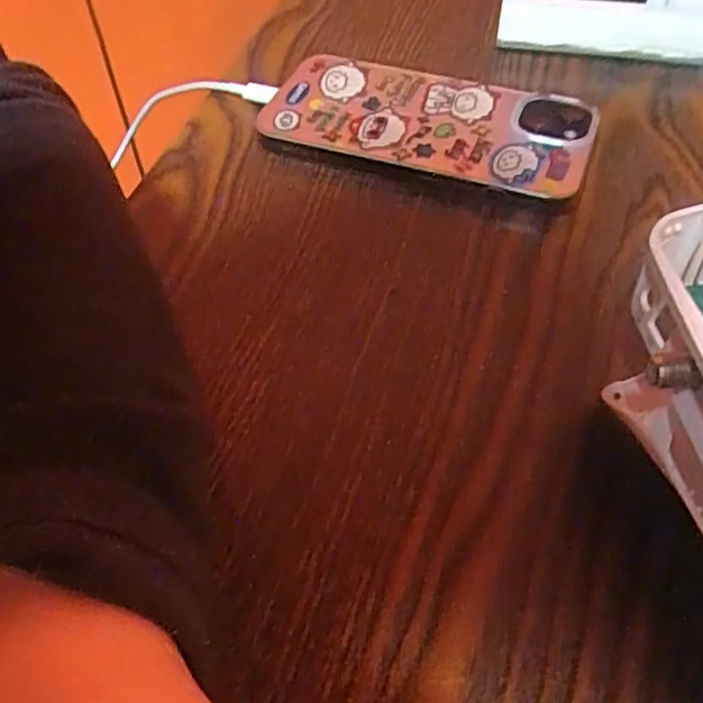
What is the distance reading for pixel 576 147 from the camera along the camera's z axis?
0.280 m

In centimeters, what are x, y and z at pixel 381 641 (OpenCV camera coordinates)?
(0.8, 7.6, 17.7)

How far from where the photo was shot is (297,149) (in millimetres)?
289

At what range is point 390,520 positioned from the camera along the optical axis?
0.641 ft

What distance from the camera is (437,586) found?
186mm

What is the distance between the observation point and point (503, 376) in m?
0.228

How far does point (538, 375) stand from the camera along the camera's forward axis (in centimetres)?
22.9

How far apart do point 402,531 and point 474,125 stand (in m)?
0.175

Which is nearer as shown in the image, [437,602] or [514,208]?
[437,602]

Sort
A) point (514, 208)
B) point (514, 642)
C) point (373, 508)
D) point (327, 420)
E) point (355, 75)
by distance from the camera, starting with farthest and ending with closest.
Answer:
point (355, 75), point (514, 208), point (327, 420), point (373, 508), point (514, 642)

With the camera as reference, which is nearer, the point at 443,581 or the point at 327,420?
the point at 443,581

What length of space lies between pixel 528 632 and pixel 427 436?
0.063m

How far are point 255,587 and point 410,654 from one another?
1.77 inches

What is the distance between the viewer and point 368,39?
35.9 cm

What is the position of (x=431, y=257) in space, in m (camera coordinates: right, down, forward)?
(0.030, -0.035, 0.255)

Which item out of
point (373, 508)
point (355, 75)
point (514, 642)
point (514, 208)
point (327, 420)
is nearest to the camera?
point (514, 642)

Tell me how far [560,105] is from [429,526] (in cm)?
19.1

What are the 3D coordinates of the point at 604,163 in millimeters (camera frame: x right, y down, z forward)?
(106, -79, 283)

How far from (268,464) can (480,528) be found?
0.067 meters

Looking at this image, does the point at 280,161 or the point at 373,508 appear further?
the point at 280,161

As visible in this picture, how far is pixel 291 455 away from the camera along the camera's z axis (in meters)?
0.212

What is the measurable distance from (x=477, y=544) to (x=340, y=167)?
164mm

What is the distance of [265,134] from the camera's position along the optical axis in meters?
0.295
